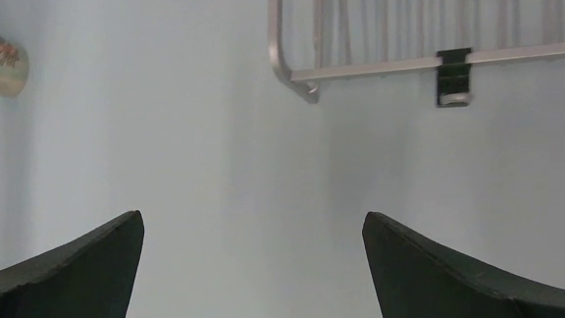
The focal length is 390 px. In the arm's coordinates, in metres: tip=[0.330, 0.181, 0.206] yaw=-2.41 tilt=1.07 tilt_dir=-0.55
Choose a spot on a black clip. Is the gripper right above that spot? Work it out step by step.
Black clip: at (454, 77)
Spot straight below the gripper: (361, 218)
Gap right in the image ~ 0.074 m
Gap up in the image ~ 0.085 m
Image right, in the arm's axes = (cos(yaw), sin(yaw)) = (cos(-2.41), sin(-2.41)) = (-0.744, -0.668)
Image up, in the arm's axes = (-sin(yaw), cos(yaw)) = (0.668, -0.744)
Move = gap right * image right + gap up * image up = 0.074 * (-0.744, -0.668) + 0.085 * (0.668, -0.744) = (0.002, -0.113) m
New position = tip + move = (0.330, 0.181) + (0.002, -0.113) = (0.332, 0.068) m
Length of the move = sqrt(0.002**2 + (-0.113)**2) = 0.113 m
Lined up (within 0.02 m)? 0.113 >= 0.02, so no
